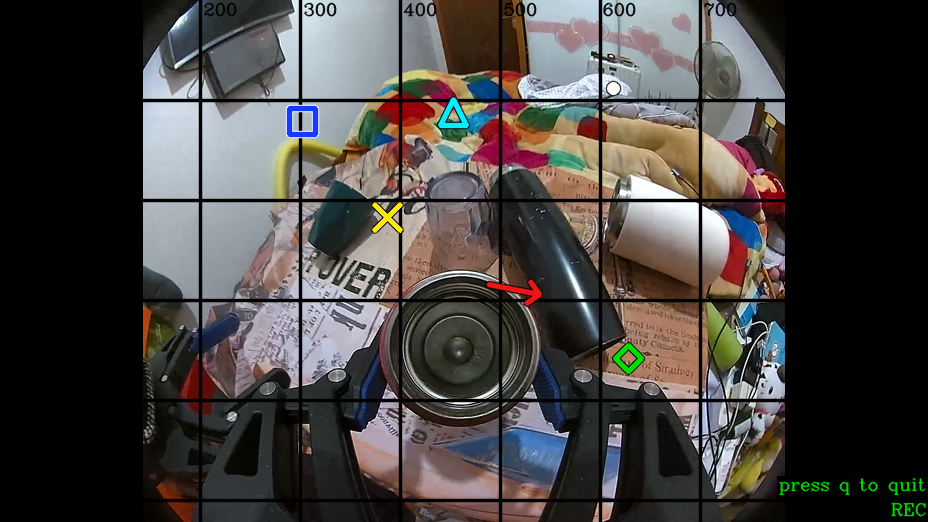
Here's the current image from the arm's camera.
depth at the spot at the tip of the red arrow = 179 millimetres
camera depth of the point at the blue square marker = 1004 millimetres
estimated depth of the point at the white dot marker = 536 millimetres
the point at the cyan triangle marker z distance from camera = 670 millimetres
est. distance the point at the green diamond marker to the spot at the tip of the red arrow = 109 millimetres
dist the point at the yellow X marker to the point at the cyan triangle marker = 539 millimetres
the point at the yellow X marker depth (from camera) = 332 millimetres
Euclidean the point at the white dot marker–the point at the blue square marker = 1466 millimetres
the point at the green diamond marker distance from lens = 170 millimetres
